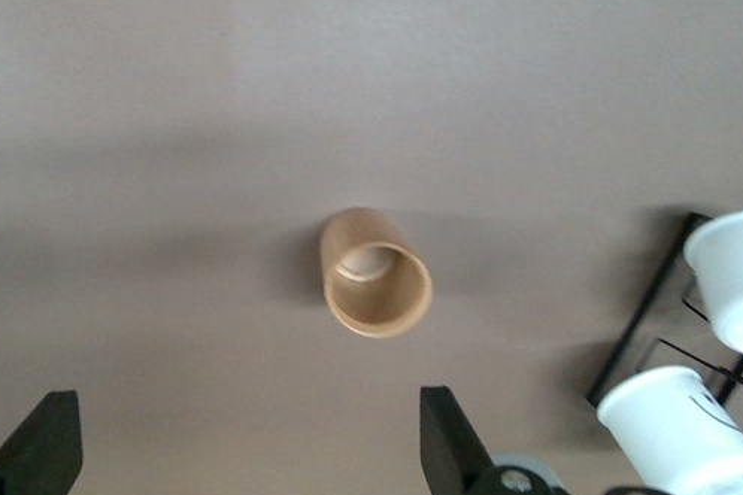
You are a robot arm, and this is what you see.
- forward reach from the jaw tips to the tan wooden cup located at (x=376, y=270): 39.6 cm
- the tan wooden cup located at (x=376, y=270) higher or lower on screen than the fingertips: higher
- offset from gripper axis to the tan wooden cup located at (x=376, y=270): 9.8 cm right, then 7.0 cm down
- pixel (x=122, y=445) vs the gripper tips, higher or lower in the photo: lower
